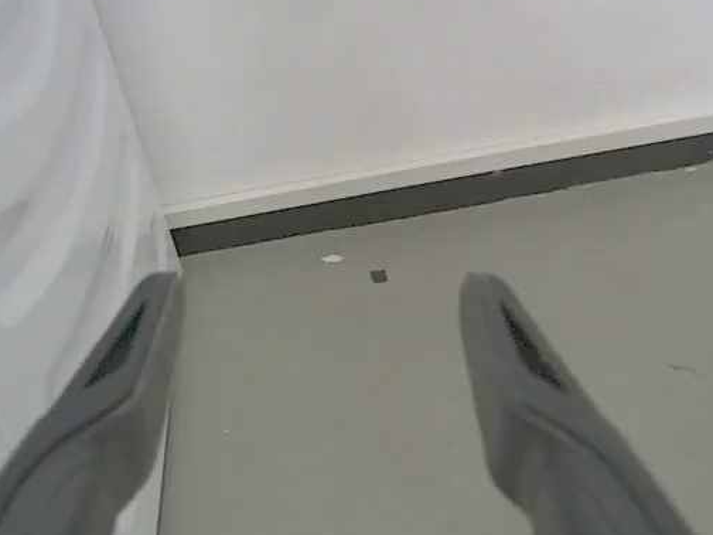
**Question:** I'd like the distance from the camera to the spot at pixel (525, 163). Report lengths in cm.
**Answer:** ~80.1 cm.

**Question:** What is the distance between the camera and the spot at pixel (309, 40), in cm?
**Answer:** ~69.2 cm.

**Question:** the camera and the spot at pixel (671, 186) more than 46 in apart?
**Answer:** Nope.

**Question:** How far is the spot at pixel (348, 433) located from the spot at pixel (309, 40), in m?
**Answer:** ~0.383 m.

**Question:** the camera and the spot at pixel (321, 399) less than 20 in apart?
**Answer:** Nope.

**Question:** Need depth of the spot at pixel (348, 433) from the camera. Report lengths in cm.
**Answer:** ~61.2 cm.

